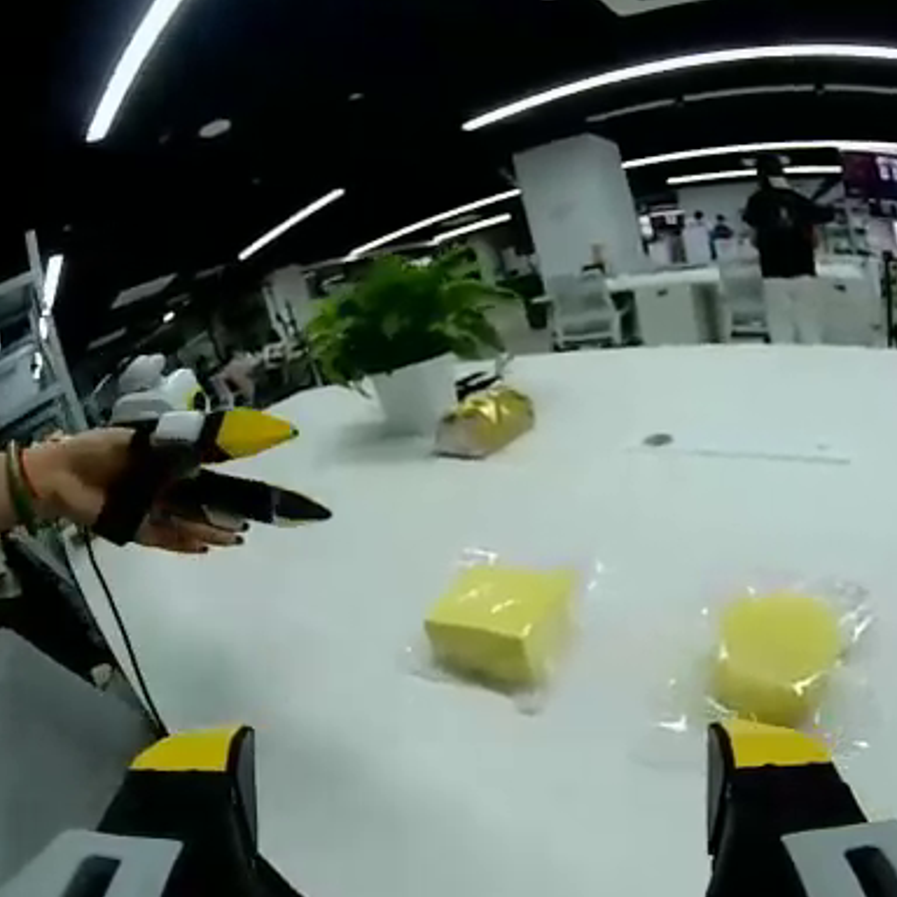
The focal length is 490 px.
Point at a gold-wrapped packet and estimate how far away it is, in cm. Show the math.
Position in the image: (489, 419)
Endpoints: (437, 446), (529, 400)
Size in pixels = sqrt((529 - 437)^2 + (446 - 400)^2) = 103 px
Physical size: about 15.8 cm
Depth = focal length * physical size / size in pixels = 490 * 15.8 / 103 = 75.2 cm
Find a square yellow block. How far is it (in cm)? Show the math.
Position in the image: (501, 627)
Endpoints: (426, 620), (565, 632)
Size in pixels = sqrt((565 - 426)^2 + (632 - 620)^2) = 140 px
Physical size: about 9.7 cm
Depth = focal length * physical size / size in pixels = 490 * 9.7 / 140 = 34.0 cm
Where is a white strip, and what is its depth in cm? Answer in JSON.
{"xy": [339, 195], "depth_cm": 446.4}
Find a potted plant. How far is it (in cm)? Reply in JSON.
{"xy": [395, 330], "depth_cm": 72.5}
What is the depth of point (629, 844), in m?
0.19
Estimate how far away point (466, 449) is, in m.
0.71
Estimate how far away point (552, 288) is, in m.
3.52
